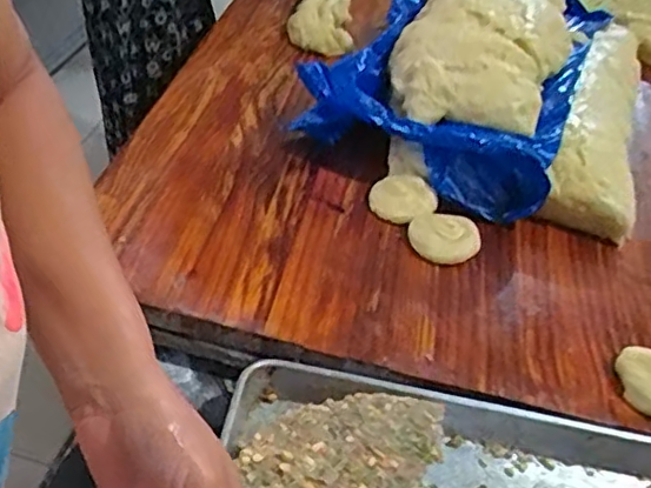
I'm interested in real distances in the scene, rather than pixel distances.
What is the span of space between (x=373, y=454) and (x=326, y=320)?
0.18 m

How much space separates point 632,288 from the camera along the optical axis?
2.843 feet

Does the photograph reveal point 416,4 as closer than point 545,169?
No

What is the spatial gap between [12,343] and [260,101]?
2.691 feet

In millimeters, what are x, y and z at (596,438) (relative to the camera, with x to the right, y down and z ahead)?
(248, 183, 677)

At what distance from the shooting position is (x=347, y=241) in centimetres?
84.4

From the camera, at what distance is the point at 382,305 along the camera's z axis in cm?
76.4

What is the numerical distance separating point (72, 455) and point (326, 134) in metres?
0.59

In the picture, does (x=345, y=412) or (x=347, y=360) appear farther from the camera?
(x=347, y=360)

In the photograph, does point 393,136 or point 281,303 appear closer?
point 281,303

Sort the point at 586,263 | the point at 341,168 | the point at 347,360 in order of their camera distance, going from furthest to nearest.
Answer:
the point at 341,168
the point at 586,263
the point at 347,360

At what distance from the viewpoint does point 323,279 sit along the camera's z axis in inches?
30.63

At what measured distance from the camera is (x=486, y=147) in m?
0.91

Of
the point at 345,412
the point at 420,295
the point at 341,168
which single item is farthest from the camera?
the point at 341,168

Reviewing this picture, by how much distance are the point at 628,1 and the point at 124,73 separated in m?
1.01

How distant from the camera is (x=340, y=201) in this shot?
2.947 ft

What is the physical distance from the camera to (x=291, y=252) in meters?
0.81

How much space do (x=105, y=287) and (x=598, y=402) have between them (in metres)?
0.52

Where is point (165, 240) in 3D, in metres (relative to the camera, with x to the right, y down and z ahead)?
(-0.182, -0.004, 0.782)

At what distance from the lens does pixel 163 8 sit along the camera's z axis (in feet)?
4.84

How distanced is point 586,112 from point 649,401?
0.46 meters

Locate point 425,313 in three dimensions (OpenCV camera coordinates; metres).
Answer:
(0.104, 0.076, 0.770)

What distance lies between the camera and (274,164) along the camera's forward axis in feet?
3.04
